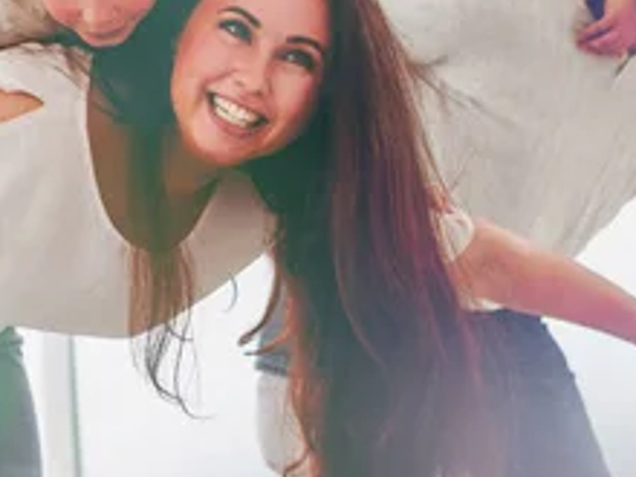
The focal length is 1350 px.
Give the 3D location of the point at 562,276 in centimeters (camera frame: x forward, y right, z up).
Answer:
(137, 23, -4)

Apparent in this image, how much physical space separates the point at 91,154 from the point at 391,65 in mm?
272

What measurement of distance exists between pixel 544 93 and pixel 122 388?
0.67 metres

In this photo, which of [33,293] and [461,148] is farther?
[461,148]

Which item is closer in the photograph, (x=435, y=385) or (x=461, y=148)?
(x=435, y=385)

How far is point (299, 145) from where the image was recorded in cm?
107

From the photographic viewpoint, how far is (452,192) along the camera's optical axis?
137 centimetres

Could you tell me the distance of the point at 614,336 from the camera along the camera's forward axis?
1500 mm

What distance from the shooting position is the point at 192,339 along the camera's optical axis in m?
1.27

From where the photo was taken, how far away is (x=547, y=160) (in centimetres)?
152

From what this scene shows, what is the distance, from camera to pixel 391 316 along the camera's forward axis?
114 centimetres

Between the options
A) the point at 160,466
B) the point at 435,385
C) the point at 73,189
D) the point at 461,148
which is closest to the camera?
the point at 73,189

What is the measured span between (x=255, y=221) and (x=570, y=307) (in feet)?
1.32

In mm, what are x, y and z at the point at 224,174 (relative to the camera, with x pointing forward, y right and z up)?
(1068, -74, 50)

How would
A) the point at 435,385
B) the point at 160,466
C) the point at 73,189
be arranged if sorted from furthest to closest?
the point at 160,466 > the point at 435,385 > the point at 73,189

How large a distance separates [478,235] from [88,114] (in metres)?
0.40

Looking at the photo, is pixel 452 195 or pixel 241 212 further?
pixel 452 195

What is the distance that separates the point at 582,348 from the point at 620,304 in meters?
0.11

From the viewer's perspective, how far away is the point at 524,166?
4.92 ft

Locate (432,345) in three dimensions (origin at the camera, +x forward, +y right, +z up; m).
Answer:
(1.18, 0.09, -0.09)

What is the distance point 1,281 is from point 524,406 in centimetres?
68

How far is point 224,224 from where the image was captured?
3.59 ft

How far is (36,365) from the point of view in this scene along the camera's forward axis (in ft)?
5.94
